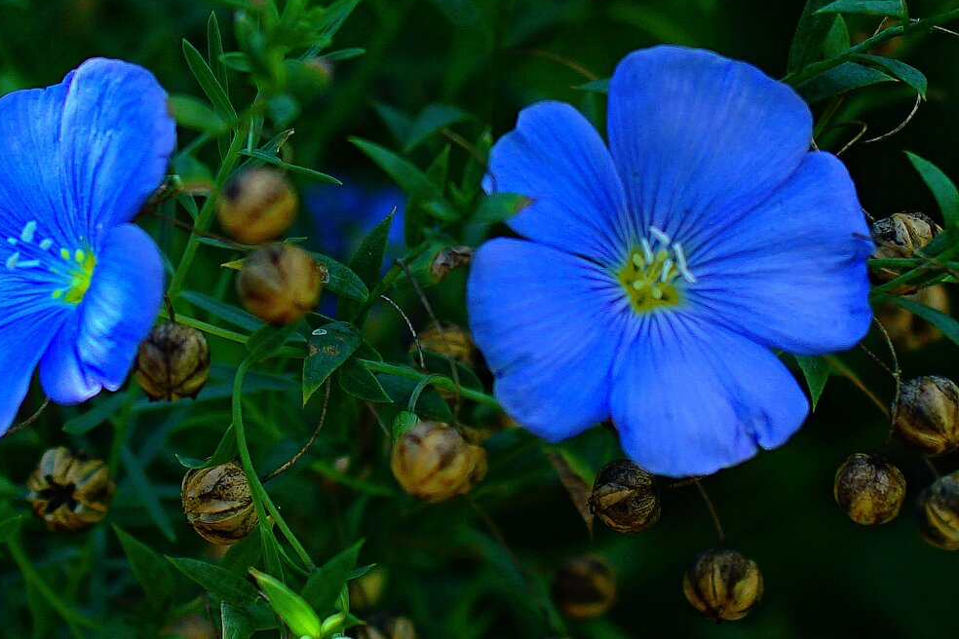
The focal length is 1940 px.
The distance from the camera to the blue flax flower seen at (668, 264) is 16.8 cm.
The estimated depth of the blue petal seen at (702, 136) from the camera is 16.1 cm.
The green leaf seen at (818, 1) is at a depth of 16.2 cm.
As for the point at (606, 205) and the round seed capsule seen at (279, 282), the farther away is the point at (606, 205).
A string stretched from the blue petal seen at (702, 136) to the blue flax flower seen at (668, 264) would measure 1.3 cm.
